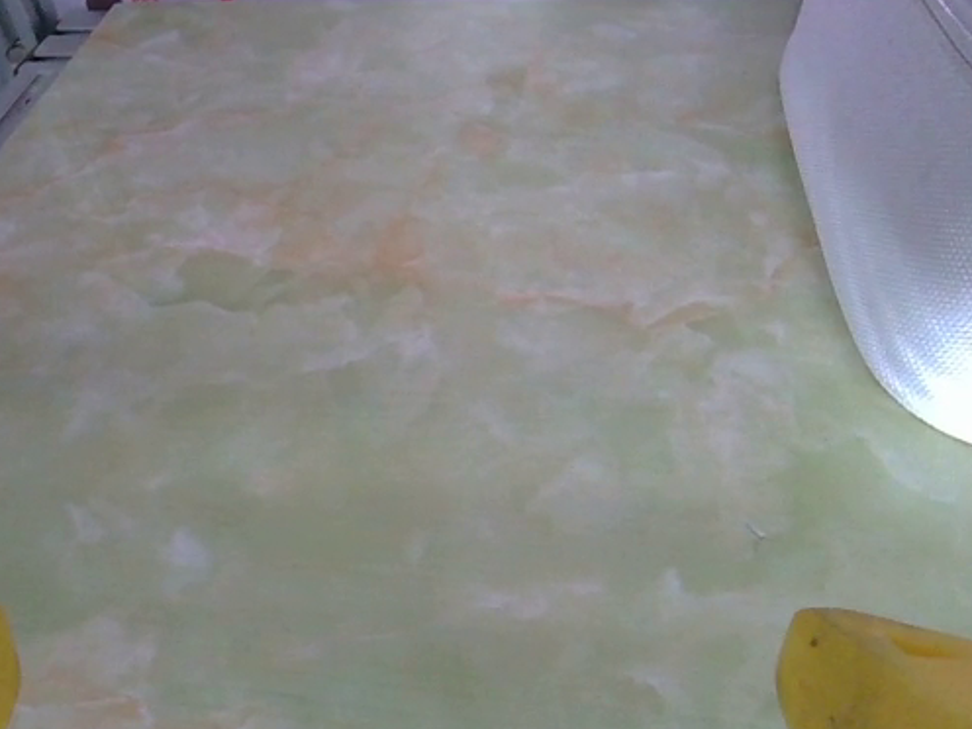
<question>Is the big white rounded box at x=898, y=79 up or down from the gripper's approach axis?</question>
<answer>up</answer>
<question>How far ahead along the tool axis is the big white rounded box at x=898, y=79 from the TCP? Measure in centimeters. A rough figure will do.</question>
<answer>approx. 14 cm</answer>
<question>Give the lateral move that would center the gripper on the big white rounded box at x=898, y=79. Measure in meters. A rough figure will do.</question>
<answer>right: 0.13 m</answer>
